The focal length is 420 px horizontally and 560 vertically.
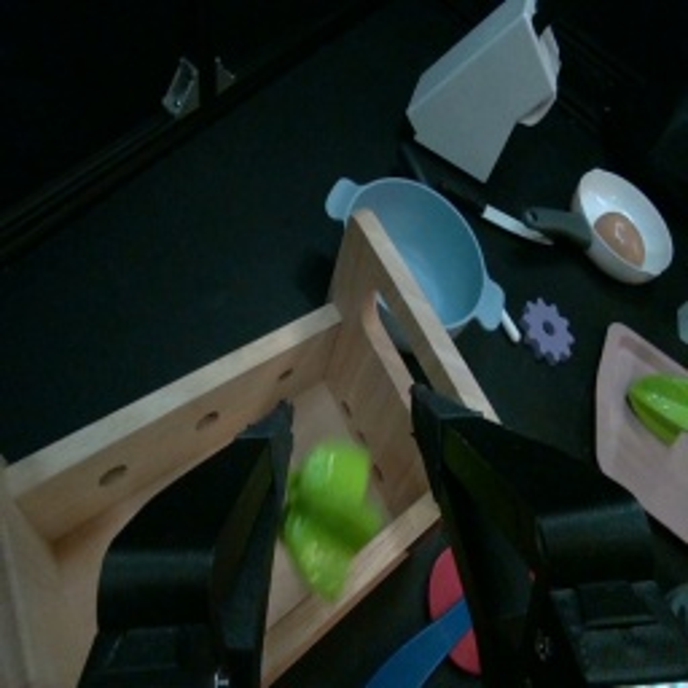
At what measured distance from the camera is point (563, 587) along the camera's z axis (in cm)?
7.2

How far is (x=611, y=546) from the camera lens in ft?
0.24

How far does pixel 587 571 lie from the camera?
7.2 centimetres

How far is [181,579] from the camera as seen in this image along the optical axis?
0.228ft

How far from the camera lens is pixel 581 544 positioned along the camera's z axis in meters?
0.07

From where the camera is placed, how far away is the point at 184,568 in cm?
7.0

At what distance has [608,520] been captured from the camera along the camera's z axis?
7.3 centimetres

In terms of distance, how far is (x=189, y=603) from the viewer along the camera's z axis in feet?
0.23
